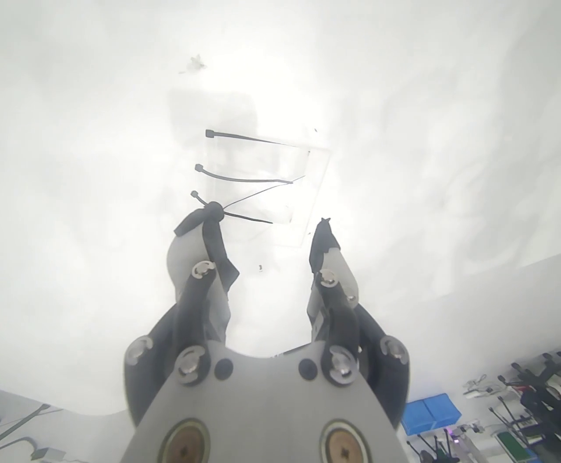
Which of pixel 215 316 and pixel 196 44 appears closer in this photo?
pixel 215 316

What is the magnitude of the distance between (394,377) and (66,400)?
55.0 centimetres

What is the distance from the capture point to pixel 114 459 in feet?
7.76

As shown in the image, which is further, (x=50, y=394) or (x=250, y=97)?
(x=50, y=394)

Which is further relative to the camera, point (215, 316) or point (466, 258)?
point (466, 258)

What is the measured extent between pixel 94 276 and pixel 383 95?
13.97 inches

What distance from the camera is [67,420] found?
1802mm

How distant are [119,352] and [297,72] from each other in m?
0.43

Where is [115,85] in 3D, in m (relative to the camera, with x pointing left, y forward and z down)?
(0.117, 0.148, -0.109)

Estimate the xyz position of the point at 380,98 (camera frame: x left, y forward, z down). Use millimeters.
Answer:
(-98, 173, -117)

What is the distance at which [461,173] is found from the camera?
220mm

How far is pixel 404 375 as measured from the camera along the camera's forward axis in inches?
2.64

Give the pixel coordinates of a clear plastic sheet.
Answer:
(316, 174)

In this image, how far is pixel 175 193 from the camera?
194 millimetres

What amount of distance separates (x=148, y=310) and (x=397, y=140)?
359 mm

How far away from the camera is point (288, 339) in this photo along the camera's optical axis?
0.34 m

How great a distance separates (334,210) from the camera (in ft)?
0.74

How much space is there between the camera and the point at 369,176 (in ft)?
0.69
